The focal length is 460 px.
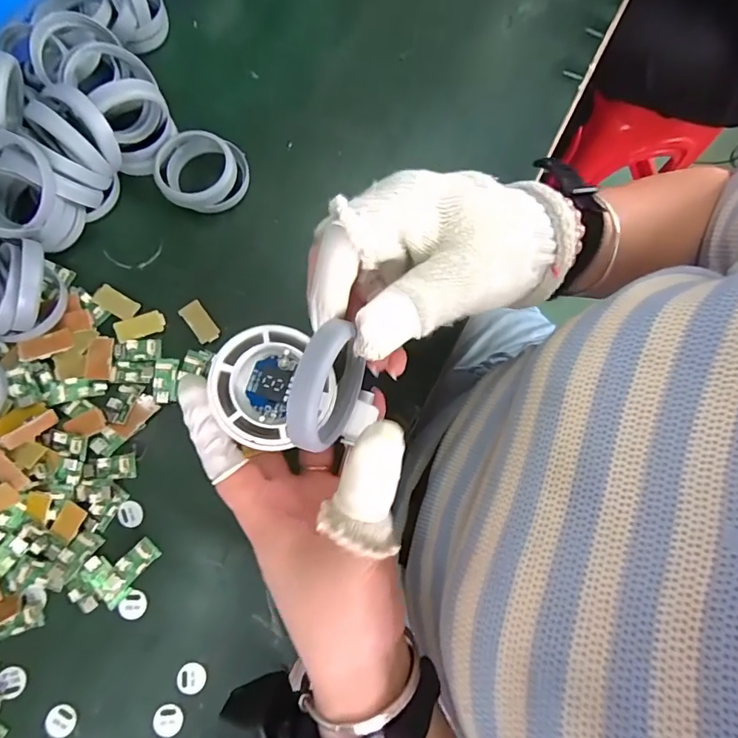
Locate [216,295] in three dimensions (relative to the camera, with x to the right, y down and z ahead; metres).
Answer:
(-0.112, -0.054, 0.335)

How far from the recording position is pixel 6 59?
293 millimetres

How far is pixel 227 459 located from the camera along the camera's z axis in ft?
0.719

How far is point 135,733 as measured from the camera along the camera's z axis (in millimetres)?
275

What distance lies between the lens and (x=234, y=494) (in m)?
0.216

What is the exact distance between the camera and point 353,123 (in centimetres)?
39.1

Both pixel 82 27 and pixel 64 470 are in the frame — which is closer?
pixel 64 470

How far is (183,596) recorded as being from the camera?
0.969 feet

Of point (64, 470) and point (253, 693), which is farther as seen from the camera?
point (64, 470)

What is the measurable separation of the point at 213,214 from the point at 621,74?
651mm

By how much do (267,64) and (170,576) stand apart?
41.3 cm

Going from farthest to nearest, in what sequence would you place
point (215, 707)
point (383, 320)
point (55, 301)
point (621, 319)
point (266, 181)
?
point (266, 181) > point (55, 301) > point (215, 707) > point (621, 319) > point (383, 320)

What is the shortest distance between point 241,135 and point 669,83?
67.4 cm

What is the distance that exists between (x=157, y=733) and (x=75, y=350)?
9.75 inches

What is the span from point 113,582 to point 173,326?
17.1 centimetres

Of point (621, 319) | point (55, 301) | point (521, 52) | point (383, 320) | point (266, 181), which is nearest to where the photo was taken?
point (383, 320)

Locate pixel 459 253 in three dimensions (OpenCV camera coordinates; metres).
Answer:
(0.039, -0.050, 0.199)

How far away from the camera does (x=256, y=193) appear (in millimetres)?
358

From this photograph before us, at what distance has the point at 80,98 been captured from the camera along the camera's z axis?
0.981 feet

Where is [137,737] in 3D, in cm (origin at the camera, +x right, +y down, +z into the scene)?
(-13.9, 22.2, 27.4)

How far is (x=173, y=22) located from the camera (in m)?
0.386

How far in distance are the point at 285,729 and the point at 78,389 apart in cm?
23.8

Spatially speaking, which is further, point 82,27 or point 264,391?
point 82,27
